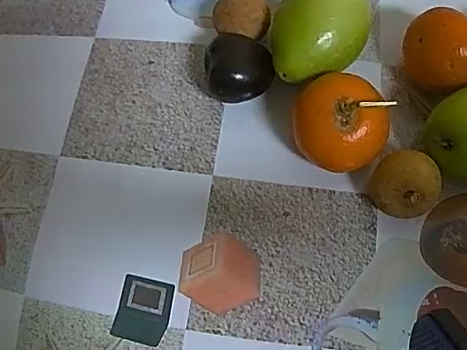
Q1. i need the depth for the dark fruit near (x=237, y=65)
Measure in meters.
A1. The range from the camera to the dark fruit near (x=237, y=65) is 0.197 meters.

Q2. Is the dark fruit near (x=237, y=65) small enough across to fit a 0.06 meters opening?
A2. Yes

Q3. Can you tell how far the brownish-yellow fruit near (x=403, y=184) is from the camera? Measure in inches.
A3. The camera is separated from the brownish-yellow fruit near (x=403, y=184) by 6.8 inches.

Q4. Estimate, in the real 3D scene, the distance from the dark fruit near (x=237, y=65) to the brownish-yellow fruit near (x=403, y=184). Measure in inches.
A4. Straight-line distance, the dark fruit near (x=237, y=65) to the brownish-yellow fruit near (x=403, y=184): 3.1 inches.

